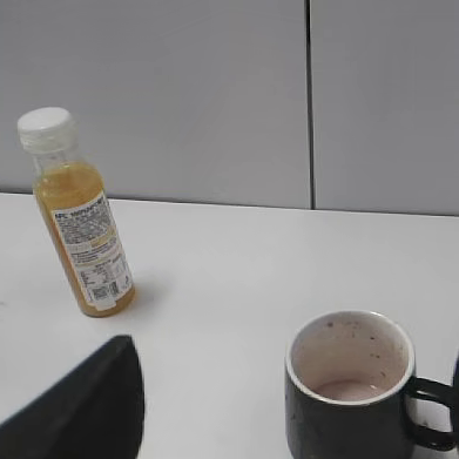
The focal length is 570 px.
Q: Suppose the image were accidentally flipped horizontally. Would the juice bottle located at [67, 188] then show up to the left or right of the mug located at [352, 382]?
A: right
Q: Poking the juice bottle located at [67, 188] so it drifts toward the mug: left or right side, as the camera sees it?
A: left
